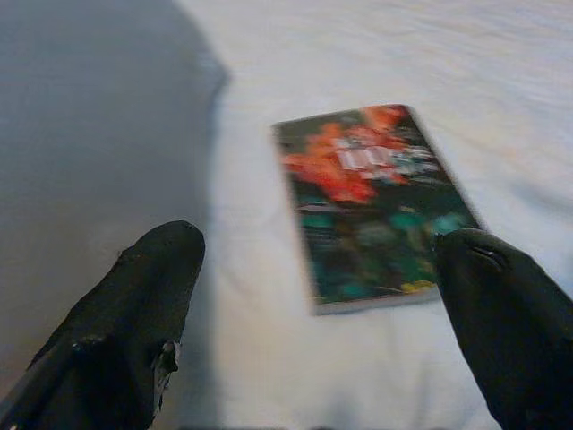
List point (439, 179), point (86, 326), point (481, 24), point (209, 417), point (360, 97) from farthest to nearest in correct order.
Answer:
point (481, 24)
point (360, 97)
point (439, 179)
point (209, 417)
point (86, 326)

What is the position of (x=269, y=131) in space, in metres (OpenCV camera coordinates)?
(-0.020, -0.089, 0.384)

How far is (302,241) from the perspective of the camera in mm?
289

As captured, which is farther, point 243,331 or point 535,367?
point 243,331

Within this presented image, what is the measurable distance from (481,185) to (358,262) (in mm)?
154

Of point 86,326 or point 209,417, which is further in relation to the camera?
point 209,417

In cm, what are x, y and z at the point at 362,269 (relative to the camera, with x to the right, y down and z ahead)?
(5.4, 3.9, 27.1)

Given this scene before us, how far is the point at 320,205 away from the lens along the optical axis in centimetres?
30.7

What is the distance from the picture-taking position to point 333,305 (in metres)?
0.259

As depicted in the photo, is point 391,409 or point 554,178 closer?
point 391,409

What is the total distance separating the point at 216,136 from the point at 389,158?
0.175 metres

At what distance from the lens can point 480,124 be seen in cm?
39.3

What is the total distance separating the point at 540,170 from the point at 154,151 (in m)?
0.347

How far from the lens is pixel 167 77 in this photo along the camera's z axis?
26.2cm

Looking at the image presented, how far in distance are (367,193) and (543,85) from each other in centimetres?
30.5

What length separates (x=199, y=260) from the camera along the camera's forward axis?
10.0 centimetres

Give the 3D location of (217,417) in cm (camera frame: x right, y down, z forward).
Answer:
(-4.4, 12.5, 22.5)

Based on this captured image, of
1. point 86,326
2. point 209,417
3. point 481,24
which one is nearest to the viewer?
point 86,326

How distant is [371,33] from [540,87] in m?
0.233

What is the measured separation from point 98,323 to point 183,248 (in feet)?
0.098

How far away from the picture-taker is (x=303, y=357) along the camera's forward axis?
0.808 feet

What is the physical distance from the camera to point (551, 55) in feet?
1.584

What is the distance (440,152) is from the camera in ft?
1.196
